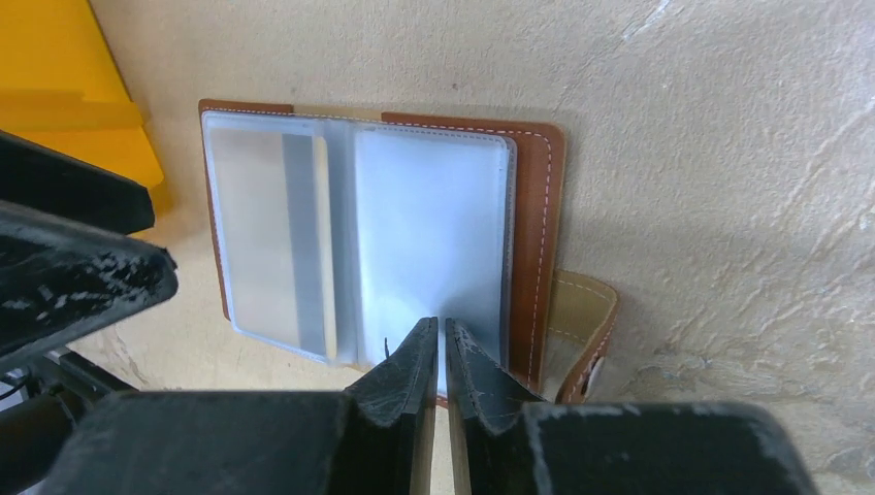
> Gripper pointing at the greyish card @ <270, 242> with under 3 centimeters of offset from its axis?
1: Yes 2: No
2: No
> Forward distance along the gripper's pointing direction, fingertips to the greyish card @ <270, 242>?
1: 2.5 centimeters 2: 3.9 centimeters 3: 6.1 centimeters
2: 3.9 centimeters
